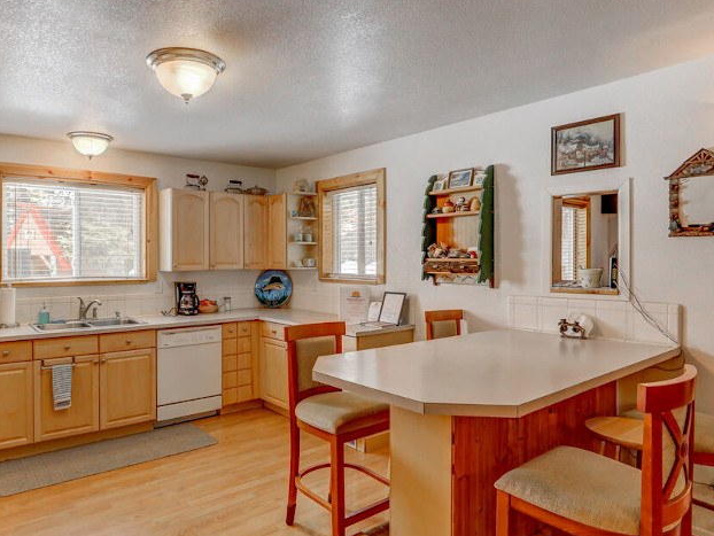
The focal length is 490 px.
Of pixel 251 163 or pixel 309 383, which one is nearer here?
pixel 309 383

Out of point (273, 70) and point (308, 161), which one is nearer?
point (273, 70)

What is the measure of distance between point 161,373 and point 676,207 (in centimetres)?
389

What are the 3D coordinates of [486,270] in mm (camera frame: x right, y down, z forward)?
(907, 16, 3551)

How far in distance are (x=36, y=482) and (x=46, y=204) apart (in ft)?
7.57

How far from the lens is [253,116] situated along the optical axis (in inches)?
140

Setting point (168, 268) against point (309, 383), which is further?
point (168, 268)

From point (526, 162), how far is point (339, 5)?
1.91m

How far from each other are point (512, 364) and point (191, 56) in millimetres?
2118

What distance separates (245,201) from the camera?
16.8 ft

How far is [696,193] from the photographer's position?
2695mm

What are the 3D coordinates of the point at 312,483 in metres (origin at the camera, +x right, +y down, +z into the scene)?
(-0.29, 1.40, 3.20)

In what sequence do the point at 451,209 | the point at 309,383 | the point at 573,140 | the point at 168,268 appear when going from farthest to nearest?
the point at 168,268 > the point at 451,209 > the point at 573,140 > the point at 309,383

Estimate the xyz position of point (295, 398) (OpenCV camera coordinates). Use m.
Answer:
(-0.33, 0.69, 2.60)

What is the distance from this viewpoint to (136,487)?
3128 mm

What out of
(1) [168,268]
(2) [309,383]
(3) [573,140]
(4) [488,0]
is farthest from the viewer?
(1) [168,268]

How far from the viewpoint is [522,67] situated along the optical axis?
8.94 feet

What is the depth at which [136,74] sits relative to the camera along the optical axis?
2.66 meters

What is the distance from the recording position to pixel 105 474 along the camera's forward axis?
3.31 meters

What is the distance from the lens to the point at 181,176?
16.3 ft

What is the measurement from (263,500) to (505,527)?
5.90ft

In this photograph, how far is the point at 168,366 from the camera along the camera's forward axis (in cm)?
421

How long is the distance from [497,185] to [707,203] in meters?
1.26
